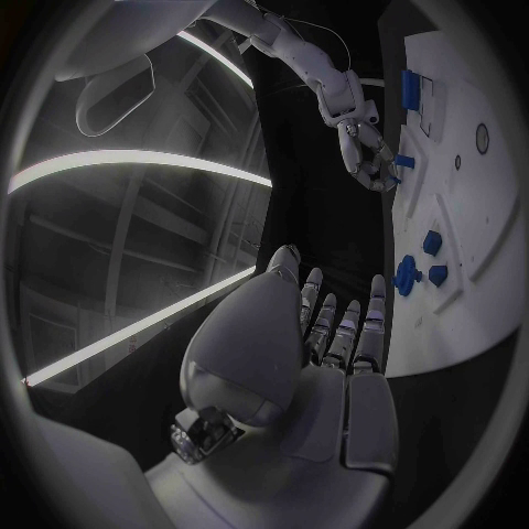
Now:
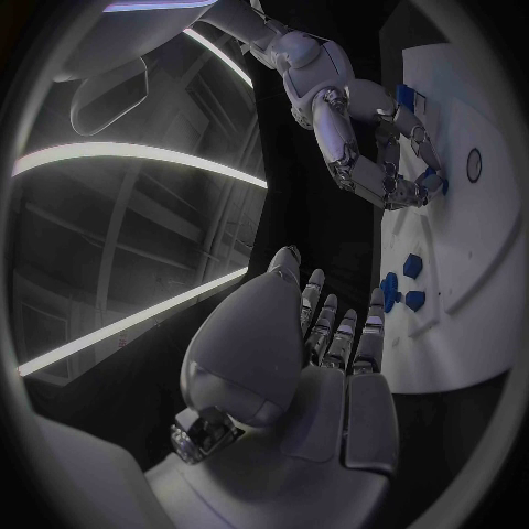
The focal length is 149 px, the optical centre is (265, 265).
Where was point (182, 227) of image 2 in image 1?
[188, 230]
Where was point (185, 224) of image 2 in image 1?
[191, 227]
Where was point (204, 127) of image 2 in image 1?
[205, 129]
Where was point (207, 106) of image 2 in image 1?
[207, 108]
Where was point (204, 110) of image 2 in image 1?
[204, 113]
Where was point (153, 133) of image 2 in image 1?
[155, 139]
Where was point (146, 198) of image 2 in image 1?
[150, 204]
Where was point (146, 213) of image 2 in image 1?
[151, 218]
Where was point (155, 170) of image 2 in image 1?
[159, 175]
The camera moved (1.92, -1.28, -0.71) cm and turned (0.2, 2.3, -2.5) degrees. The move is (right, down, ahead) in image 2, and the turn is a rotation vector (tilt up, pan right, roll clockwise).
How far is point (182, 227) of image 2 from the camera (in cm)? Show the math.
In image 1: (188, 230)
Lens distortion: too large to triangulate
Depth ≈ 215.5 cm
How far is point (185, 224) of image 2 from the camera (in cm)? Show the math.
In image 1: (191, 227)
Lens distortion: too large to triangulate
Depth ≈ 218.5 cm
